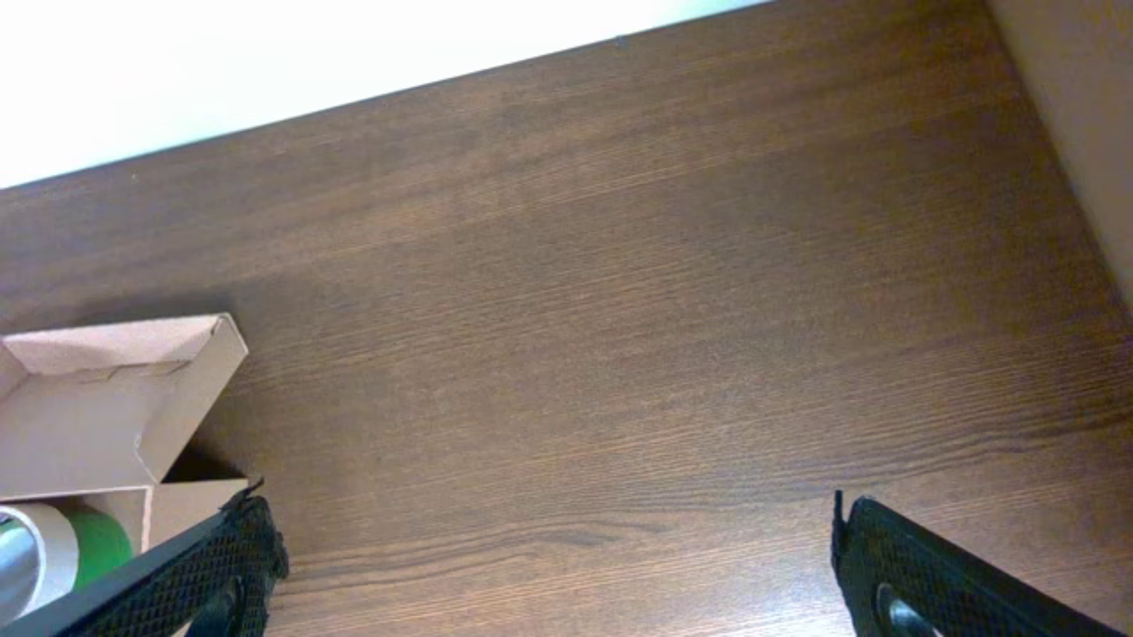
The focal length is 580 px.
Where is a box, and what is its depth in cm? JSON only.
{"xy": [112, 388], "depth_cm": 46.0}
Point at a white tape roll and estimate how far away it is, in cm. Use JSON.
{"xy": [45, 522], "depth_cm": 39.7}
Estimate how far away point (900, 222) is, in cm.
46.4
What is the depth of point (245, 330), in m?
0.494
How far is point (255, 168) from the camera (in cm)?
52.9
